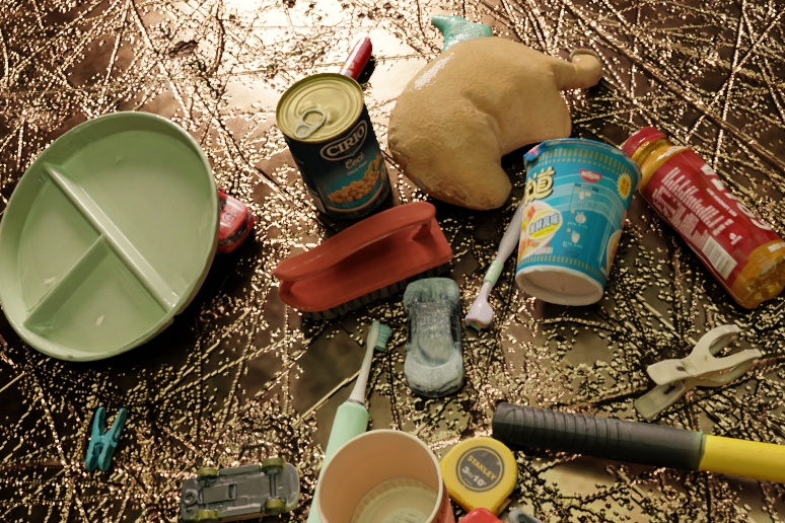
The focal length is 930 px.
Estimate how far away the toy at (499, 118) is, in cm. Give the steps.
Edge pixels: (587, 49), (441, 201)
Actual span across the line of sight ≈ 18.9 cm
Apparent span = √((587 - 441)² + (201 - 49)²) = 211 px
Depth = focal length · actual span / apparent span = 930 · 18.9 / 211 = 83.3 cm
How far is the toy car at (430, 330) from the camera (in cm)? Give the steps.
Edge pixels: (430, 277), (436, 397)
Actual span across the line of sight ≈ 9.8 cm
Apparent span = √((436 - 430)² + (397 - 277)²) = 120 px
Depth = focal length · actual span / apparent span = 930 · 9.8 / 120 = 76.0 cm
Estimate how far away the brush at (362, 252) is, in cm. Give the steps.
Edge pixels: (279, 297), (441, 230)
Actual span across the line of sight ≈ 14.6 cm
Apparent span = √((441 - 279)² + (297 - 230)²) = 175 px
Depth = focal length · actual span / apparent span = 930 · 14.6 / 175 = 77.6 cm
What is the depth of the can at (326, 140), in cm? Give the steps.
Edge pixels: (308, 76), (356, 221)
Actual span across the line of sight ≈ 13.3 cm
Apparent span = √((356 - 308)² + (221 - 76)²) = 153 px
Depth = focal length · actual span / apparent span = 930 · 13.3 / 153 = 80.8 cm
